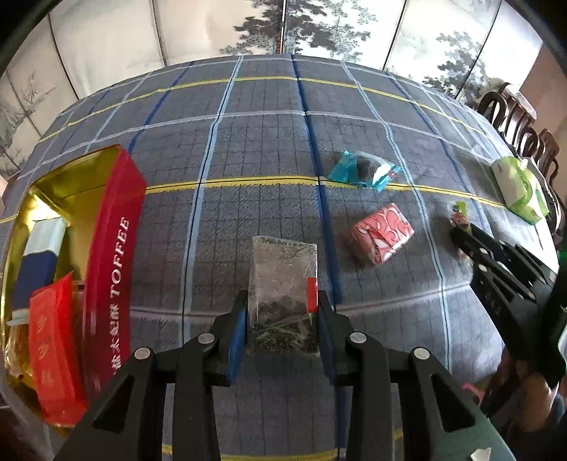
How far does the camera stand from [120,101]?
0.829ft

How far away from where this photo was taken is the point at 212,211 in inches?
6.54

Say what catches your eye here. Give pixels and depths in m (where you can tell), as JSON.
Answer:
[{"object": "red packet", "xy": [53, 351]}, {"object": "blue-white packet", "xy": [37, 259]}, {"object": "pink patterned packet", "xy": [383, 236], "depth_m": 0.139}, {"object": "blue wrapped snack", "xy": [363, 170], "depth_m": 0.167}]

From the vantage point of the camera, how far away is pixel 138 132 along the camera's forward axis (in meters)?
0.208

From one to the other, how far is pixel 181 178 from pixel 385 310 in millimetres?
203

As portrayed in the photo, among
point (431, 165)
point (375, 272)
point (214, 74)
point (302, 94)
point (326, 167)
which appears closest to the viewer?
point (375, 272)

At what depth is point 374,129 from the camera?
22.8 cm

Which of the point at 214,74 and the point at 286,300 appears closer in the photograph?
the point at 286,300

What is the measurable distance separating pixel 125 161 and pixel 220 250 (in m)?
0.110

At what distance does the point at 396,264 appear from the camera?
0.516 feet

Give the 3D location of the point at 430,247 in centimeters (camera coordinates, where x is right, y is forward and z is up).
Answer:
(13.4, 16.6, -0.6)

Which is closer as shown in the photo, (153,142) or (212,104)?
(153,142)

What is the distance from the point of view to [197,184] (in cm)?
17.6

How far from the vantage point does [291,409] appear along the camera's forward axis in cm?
11.1

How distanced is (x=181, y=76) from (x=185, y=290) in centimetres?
37.8

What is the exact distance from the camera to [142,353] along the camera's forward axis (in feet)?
0.200

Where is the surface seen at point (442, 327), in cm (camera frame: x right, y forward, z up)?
(13.5, 13.7, -7.2)

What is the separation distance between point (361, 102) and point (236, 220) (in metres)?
0.257
